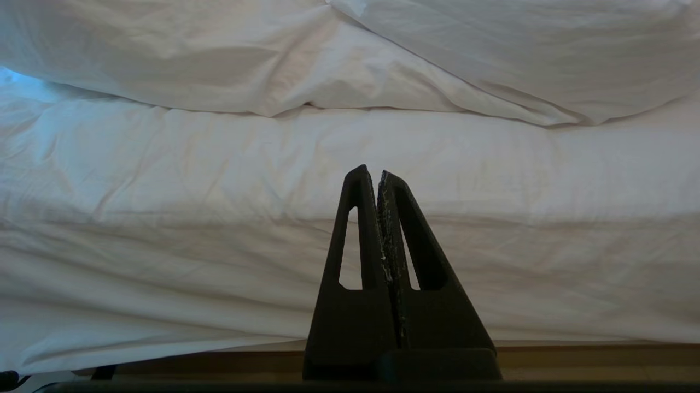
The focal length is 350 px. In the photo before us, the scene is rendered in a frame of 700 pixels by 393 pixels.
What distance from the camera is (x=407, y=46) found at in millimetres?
377

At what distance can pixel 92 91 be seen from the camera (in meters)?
0.444

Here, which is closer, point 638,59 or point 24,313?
point 638,59

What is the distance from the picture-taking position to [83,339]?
457 mm

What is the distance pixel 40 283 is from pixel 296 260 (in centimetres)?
29.9

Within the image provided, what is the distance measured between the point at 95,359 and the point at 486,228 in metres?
0.519

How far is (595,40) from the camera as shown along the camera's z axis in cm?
31.4

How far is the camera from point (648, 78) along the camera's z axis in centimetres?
34.6

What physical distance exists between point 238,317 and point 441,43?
39.1cm

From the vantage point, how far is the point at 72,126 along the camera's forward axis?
391mm

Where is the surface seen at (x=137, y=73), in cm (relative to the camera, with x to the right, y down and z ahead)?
(-22.7, -13.3, 37.3)

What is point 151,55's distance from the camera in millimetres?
357

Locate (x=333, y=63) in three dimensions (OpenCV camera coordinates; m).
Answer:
(-0.019, -0.147, 0.383)

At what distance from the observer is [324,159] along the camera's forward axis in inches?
14.27

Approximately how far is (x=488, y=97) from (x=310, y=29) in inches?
8.21

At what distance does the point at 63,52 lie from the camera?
1.193ft

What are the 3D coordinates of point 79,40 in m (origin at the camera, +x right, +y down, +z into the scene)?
(-0.270, -0.158, 0.349)

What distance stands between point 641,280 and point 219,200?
468 mm

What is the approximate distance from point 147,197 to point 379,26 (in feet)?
0.974
